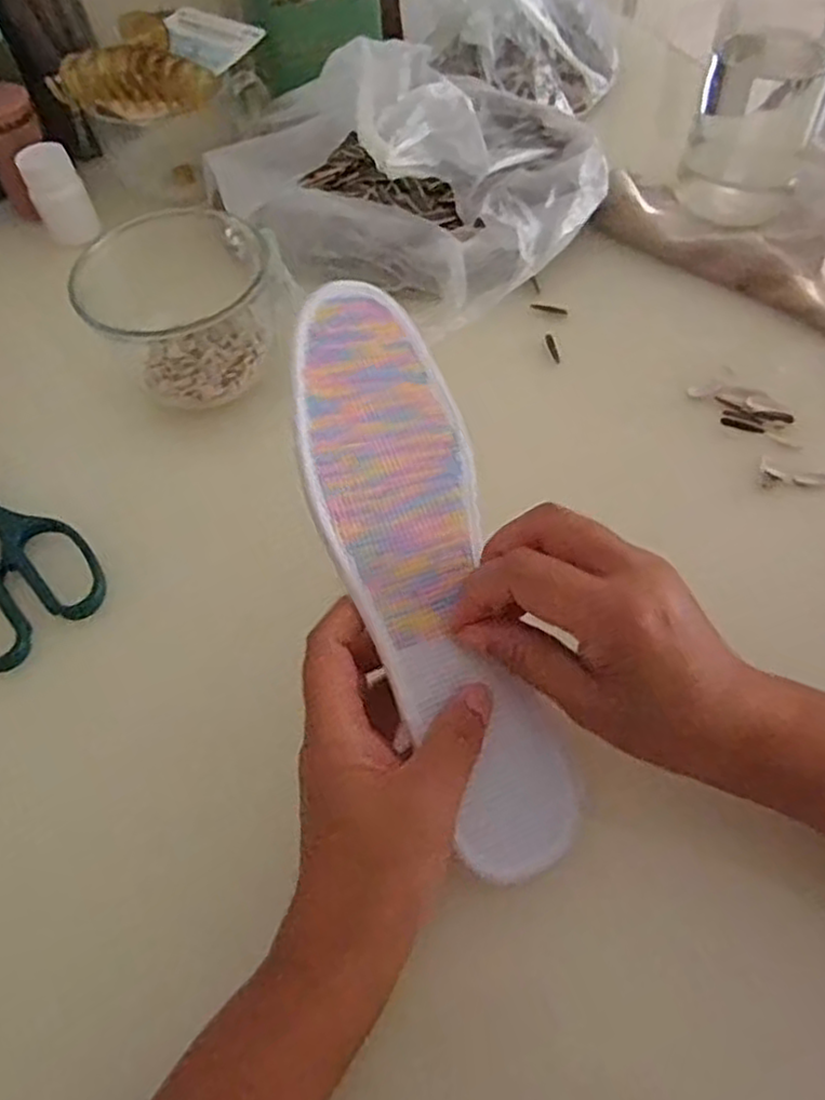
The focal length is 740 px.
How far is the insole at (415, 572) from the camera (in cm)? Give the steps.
Edges: (330, 284), (518, 883)
Real size ≈ 25.6 cm
Size in pixels = √((518 - 330)² + (883 - 284)²) = 628 px
Depth = focal length · real size / size in pixels = 740 · 25.6 / 628 = 30.2 cm
